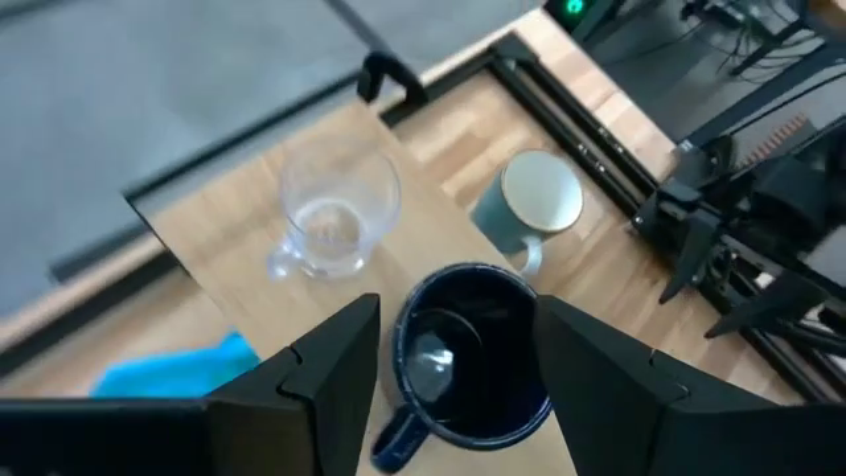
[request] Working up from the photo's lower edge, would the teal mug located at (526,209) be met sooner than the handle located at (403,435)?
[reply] no
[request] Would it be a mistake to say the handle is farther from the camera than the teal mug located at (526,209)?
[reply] yes
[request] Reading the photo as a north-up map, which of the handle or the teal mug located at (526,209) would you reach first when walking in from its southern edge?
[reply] the handle
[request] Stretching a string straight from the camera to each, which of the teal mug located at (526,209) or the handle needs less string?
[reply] the handle
